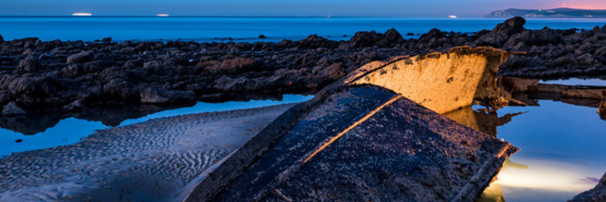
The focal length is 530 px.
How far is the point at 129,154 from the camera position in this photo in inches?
282

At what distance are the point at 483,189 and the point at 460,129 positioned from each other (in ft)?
2.99

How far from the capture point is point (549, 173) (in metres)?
6.70

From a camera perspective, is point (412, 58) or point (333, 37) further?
point (333, 37)

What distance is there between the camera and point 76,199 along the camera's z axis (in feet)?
16.3

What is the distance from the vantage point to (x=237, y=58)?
18156 millimetres

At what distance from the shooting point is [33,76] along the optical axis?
12.7 m

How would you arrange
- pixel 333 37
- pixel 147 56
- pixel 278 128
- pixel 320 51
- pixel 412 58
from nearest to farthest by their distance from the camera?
pixel 278 128 < pixel 412 58 < pixel 147 56 < pixel 320 51 < pixel 333 37

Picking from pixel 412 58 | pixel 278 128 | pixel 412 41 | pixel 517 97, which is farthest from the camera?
pixel 412 41

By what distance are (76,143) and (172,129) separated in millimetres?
1529

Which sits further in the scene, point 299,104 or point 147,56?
point 147,56

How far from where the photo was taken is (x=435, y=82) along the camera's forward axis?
8404 mm

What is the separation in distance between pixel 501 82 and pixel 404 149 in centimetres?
824

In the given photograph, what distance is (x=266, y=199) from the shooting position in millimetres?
4235

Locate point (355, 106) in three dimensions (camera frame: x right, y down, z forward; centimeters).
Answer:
(56, 6, 568)

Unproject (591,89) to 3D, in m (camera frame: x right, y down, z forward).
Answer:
(7.10, -0.29, 13.19)

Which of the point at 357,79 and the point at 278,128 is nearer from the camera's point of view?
the point at 278,128

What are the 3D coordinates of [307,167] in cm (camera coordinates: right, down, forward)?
(3, 57, 452)

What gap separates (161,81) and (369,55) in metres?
8.90

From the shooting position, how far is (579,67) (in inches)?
766

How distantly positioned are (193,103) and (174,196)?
23.2 feet

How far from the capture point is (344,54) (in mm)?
23973

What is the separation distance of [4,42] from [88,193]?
28.5m
